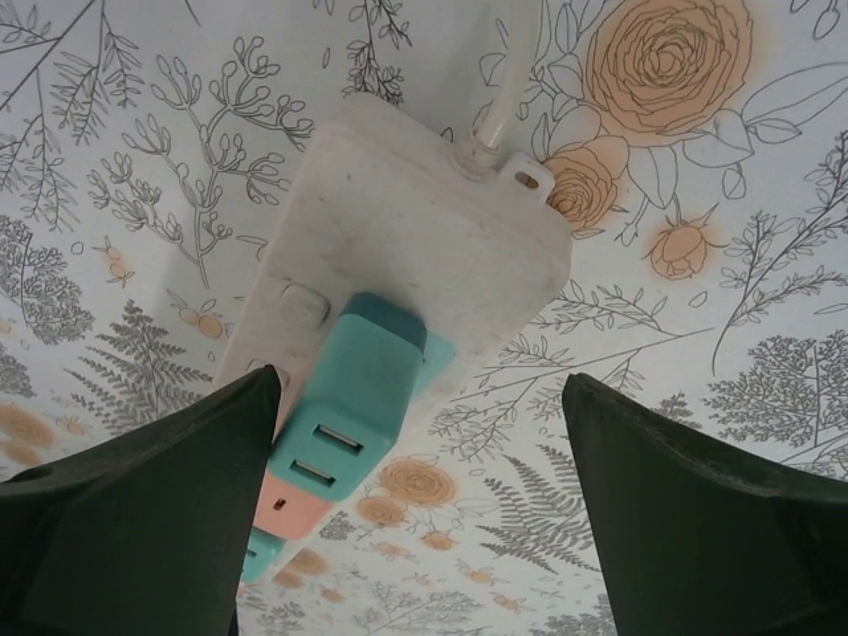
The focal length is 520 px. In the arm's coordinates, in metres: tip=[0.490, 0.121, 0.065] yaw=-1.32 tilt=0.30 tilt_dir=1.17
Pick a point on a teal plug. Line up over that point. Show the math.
Teal plug: at (342, 427)
Going straight down, the gripper lands at: (420, 382)
Gap right in the image ≈ -0.012 m
Gap up in the image ≈ 0.008 m (as if seen from straight overhead; perspective puts the point's pixel below the landing spot)
Image right, in the arm's axes = (cos(yaw), sin(yaw)) = (cos(-1.32), sin(-1.32)) = (0.248, -0.969)
Image up, in the arm's axes = (-sin(yaw), cos(yaw)) = (0.969, 0.248)
Move = gap right × image right + gap up × image up = -0.012 × (0.248, -0.969) + 0.008 × (0.969, 0.248) = (0.005, 0.014) m
Target = tip + move = (0.490, 0.121) + (0.005, 0.014) = (0.495, 0.135) m
Length of the move = √(0.005² + 0.014²) = 0.015 m
Already lined up (within 0.02 m)? 0.015 < 0.02, so yes
